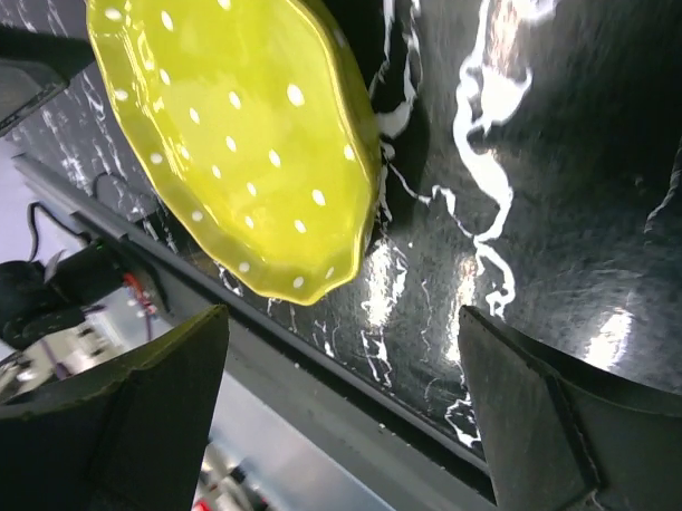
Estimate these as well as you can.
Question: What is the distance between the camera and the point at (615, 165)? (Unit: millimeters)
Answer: 122 millimeters

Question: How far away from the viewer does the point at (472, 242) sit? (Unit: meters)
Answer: 0.171 meters

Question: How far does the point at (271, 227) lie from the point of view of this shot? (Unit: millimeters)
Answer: 248 millimeters

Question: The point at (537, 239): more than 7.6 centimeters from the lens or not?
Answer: yes

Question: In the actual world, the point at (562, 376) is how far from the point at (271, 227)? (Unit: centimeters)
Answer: 18.8 centimeters

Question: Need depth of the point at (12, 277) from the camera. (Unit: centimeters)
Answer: 45.2 centimeters

